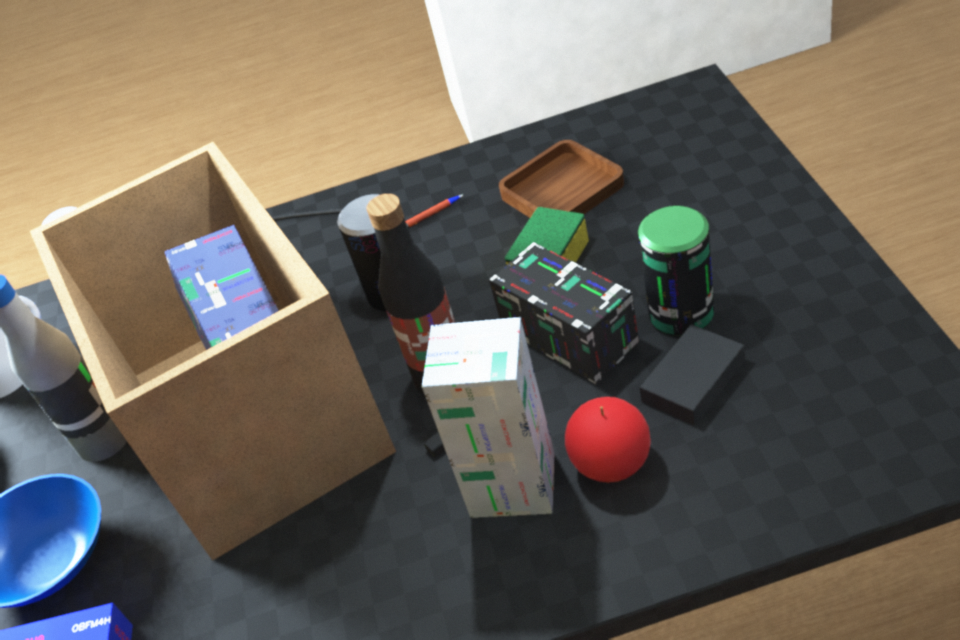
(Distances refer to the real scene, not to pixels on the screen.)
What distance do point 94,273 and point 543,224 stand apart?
1.574 feet

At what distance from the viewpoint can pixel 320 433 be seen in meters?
0.96

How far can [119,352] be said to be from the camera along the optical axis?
1132mm

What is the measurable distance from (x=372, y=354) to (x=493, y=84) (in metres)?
1.36

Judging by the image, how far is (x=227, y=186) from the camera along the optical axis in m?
1.08

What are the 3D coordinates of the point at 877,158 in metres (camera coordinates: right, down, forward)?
(0.833, -0.339, 2.191)

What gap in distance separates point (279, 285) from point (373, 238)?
0.12 m

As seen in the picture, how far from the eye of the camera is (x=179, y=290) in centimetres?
104.3

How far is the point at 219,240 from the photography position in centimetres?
102.2

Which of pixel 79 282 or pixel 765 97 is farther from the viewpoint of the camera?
pixel 765 97

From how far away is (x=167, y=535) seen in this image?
1013mm

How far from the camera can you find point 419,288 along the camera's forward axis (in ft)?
3.17

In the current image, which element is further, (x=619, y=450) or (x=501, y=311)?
(x=501, y=311)

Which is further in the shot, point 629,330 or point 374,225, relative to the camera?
point 629,330

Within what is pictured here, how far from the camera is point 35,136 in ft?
9.79

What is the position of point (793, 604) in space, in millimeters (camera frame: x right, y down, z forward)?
(463, 420, 1542)

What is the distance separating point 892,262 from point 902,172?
0.889 ft
